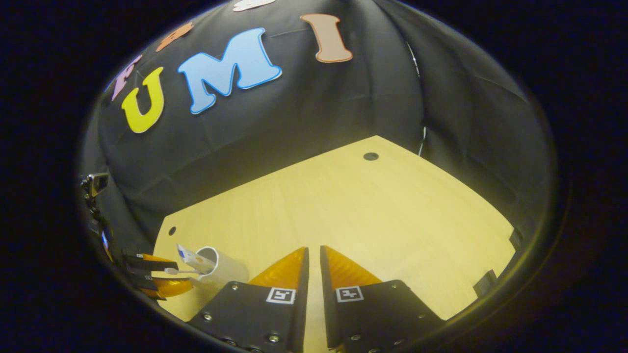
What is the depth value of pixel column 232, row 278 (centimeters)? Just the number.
19.5
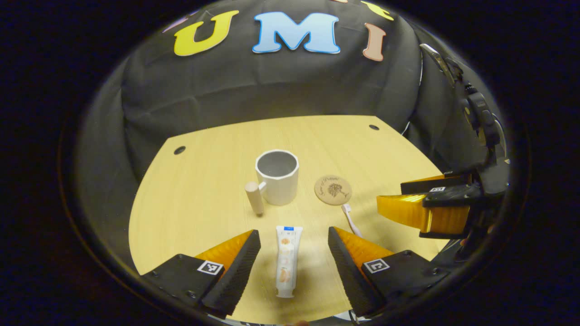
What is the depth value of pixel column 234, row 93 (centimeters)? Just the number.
45.3
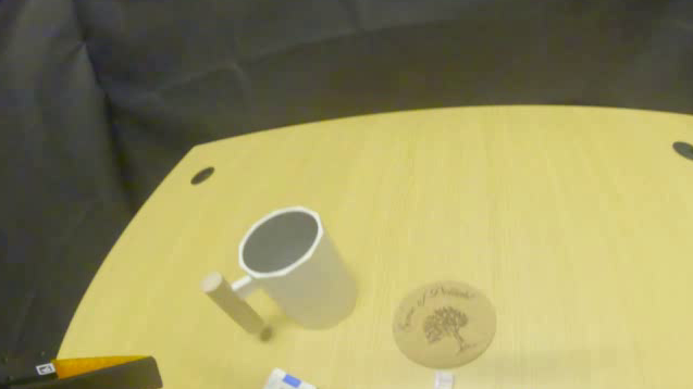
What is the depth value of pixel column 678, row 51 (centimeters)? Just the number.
34.1
